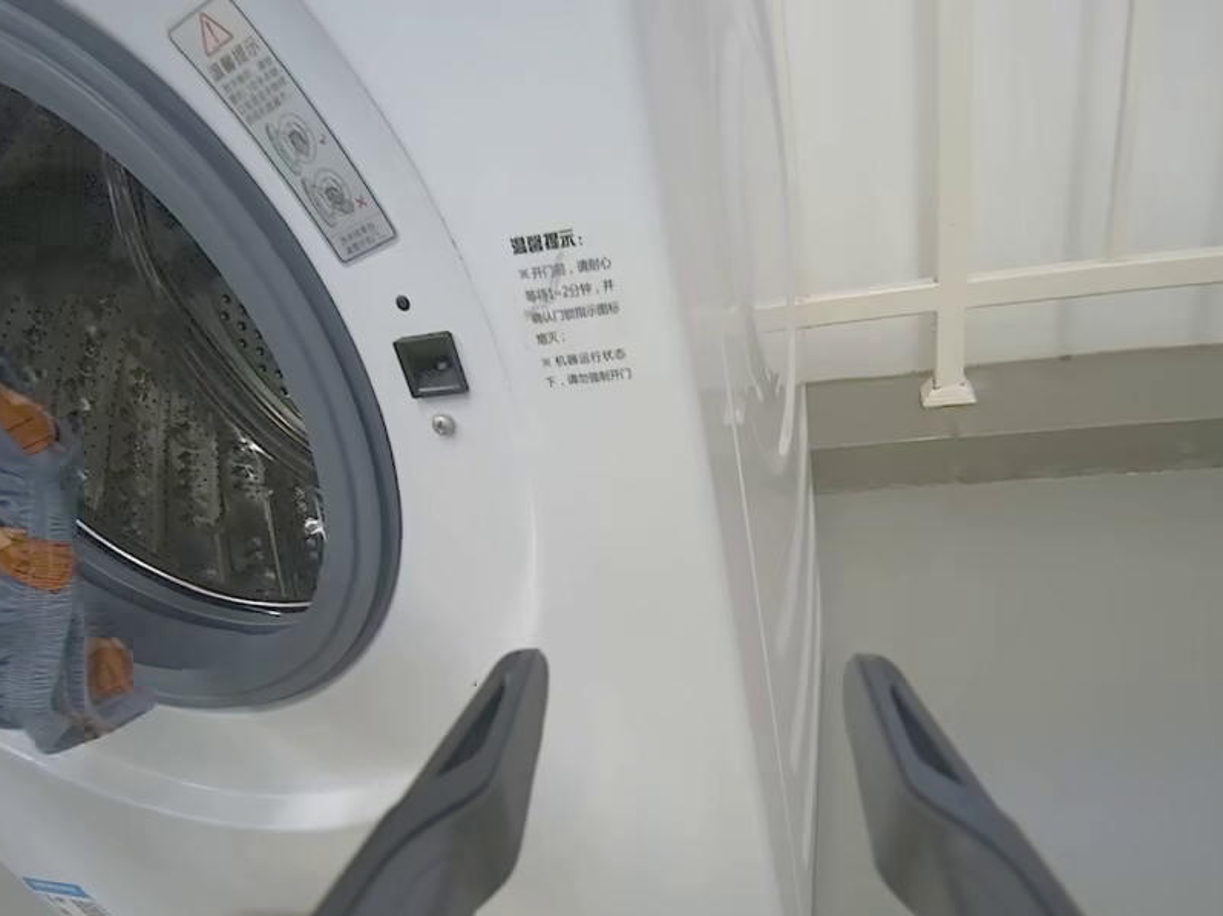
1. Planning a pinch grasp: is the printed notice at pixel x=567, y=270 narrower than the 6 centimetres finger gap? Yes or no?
Yes
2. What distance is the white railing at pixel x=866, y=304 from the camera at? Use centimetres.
94.4 centimetres
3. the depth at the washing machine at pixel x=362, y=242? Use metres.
0.237 metres
